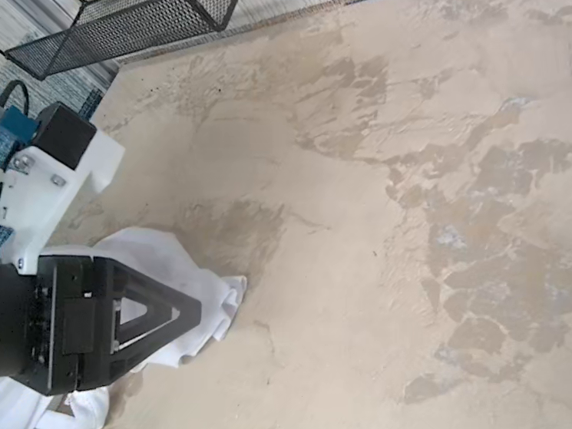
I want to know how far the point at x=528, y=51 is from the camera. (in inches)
It's 14.0 in away.
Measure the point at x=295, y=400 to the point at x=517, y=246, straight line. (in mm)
About 160 mm apart.
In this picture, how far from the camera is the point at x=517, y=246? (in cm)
28.6 cm or so.
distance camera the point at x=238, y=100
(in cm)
54.9 cm.
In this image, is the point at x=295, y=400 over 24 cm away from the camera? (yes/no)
Yes
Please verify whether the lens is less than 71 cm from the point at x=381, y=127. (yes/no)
Yes
